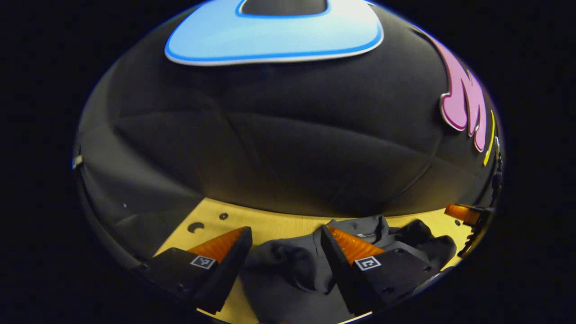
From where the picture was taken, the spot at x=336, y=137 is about 16.8 cm away.
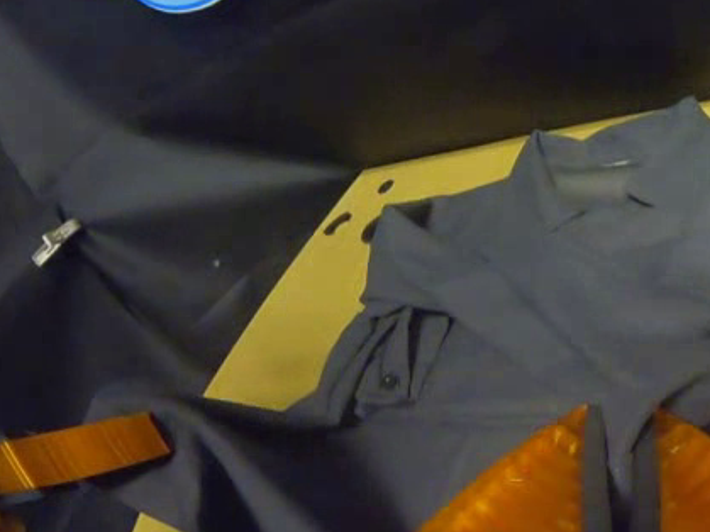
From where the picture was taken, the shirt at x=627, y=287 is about 29.9 cm away.
